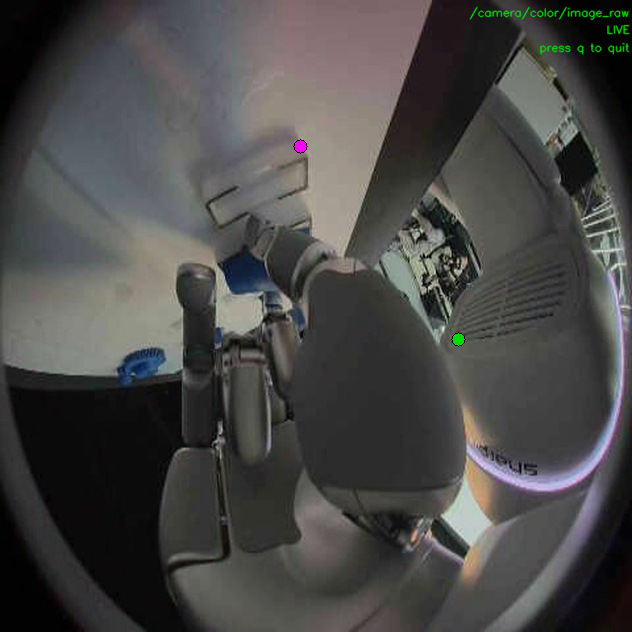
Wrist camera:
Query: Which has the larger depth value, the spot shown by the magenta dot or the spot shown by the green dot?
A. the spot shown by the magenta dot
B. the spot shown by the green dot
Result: B.
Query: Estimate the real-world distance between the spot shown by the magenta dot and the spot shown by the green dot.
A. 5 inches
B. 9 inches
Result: B.
